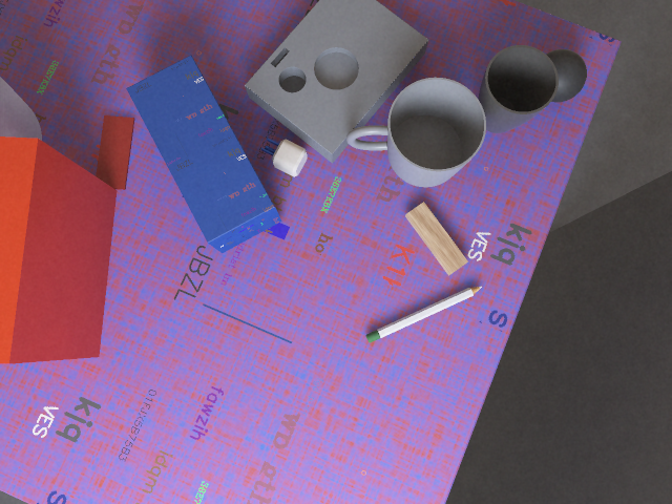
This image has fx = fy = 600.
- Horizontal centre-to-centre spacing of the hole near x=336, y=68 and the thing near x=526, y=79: 7.4 inches
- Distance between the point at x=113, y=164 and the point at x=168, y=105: 4.5 inches
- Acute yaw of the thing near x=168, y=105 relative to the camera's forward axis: 26°
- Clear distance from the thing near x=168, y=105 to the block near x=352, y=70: 1.4 inches
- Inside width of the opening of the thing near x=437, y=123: 3.7 inches
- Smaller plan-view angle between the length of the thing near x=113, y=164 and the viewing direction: 7°
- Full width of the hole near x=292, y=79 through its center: 1.2 inches
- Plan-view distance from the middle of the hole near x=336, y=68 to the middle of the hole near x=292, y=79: 2.0 inches
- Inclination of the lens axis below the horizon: 82°
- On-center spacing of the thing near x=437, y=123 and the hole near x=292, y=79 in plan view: 6.5 inches
